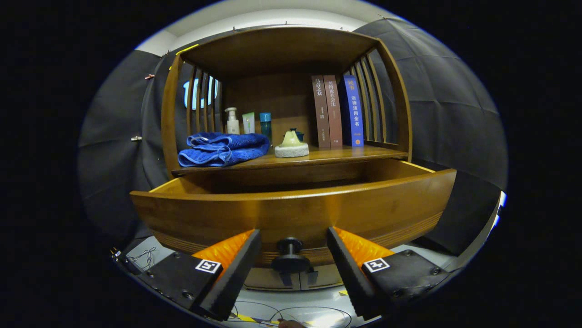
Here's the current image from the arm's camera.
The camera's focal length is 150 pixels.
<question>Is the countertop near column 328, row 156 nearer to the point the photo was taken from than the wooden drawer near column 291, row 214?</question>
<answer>No.</answer>
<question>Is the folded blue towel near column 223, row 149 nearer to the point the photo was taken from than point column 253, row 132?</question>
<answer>Yes.</answer>
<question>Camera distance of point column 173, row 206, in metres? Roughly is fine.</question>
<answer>0.13</answer>
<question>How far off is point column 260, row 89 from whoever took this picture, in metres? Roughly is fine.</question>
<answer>0.52</answer>
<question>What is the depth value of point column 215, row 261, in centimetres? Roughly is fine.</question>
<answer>7</answer>
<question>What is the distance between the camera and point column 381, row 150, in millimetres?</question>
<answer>306</answer>
